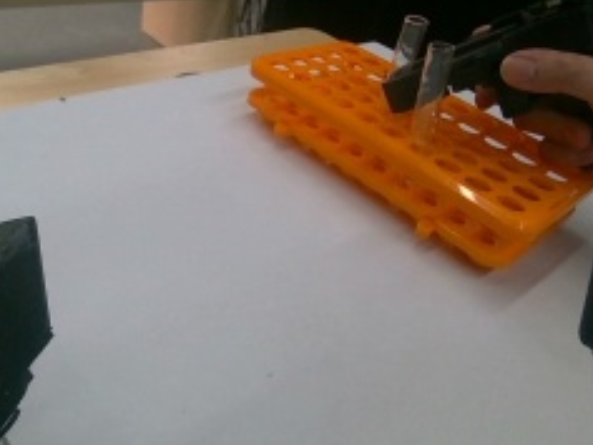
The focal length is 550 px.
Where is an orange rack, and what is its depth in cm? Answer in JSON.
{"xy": [483, 197], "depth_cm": 32.6}
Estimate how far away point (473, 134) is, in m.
0.39
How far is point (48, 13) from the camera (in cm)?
233.1
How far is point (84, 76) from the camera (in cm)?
50.9
